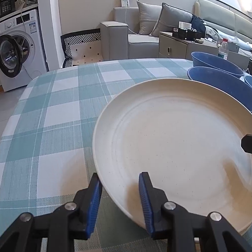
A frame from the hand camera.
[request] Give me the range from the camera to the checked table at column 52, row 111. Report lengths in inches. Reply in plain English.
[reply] The checked table at column 52, row 111 appears at a camera distance of 12.2in.
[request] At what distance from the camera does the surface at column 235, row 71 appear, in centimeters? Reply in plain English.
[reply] The range from the camera to the surface at column 235, row 71 is 36.9cm.
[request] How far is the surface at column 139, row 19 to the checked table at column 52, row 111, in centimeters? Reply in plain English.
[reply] The distance of the surface at column 139, row 19 from the checked table at column 52, row 111 is about 191.4cm.
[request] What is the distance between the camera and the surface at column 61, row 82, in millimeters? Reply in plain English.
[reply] Measured from the camera, the surface at column 61, row 82 is 419mm away.
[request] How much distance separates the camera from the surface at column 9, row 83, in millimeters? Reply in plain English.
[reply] From the viewpoint of this photo, the surface at column 9, row 83 is 1338mm away.
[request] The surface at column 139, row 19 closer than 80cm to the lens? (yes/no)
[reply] No.
